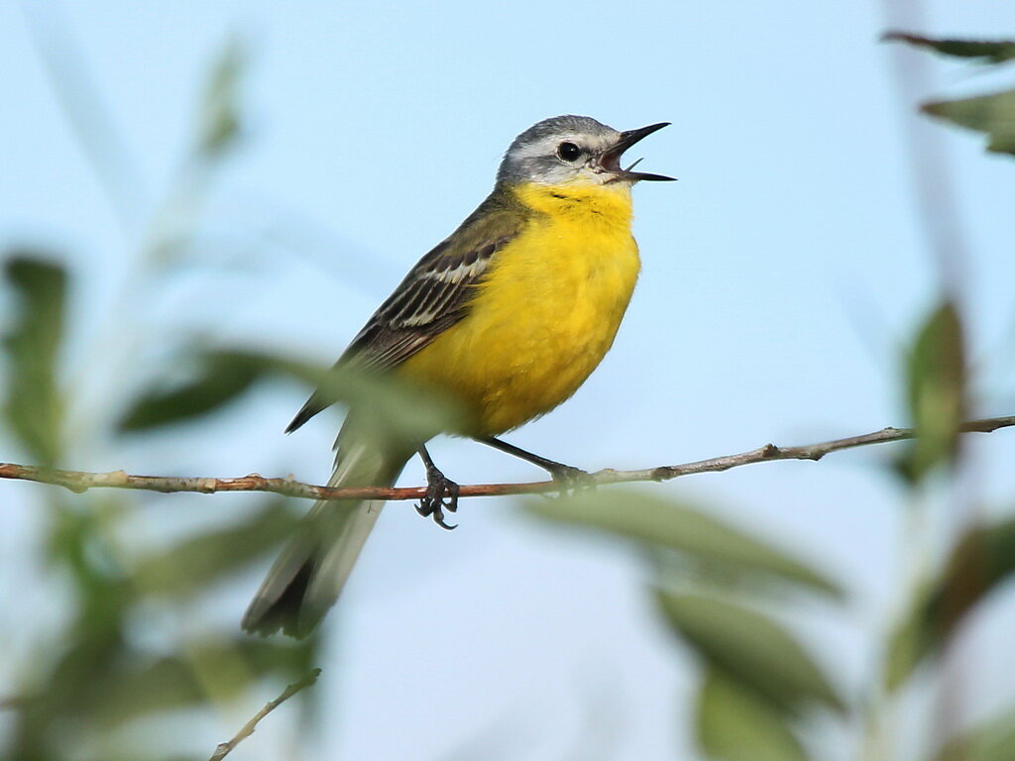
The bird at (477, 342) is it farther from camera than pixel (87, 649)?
yes
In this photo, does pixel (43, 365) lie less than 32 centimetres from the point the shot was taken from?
yes
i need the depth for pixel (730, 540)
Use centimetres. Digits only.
18.6
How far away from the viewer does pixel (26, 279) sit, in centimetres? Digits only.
19.4
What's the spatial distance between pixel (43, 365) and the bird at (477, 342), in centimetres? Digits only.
22.8
